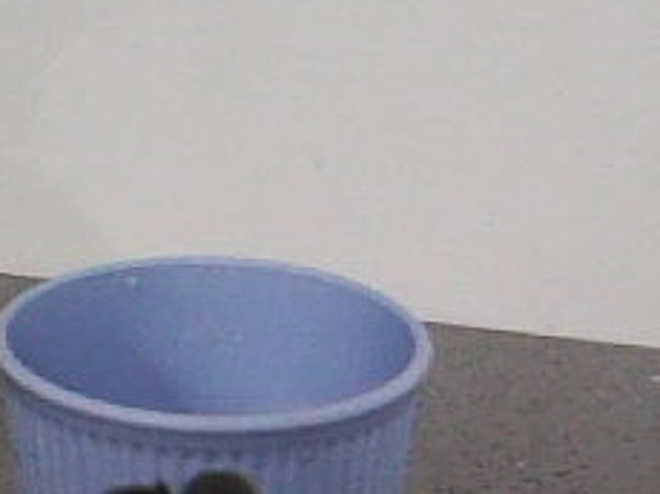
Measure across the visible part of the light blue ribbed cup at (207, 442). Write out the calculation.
Actual size ≈ 7.0 cm
Edges: (11, 422), (405, 463)
Size in pixels = sqrt((405 - 11)^2 + (463 - 422)^2) = 396 px
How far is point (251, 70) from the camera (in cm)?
55.2
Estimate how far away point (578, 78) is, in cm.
52.3
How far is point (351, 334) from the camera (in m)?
0.29
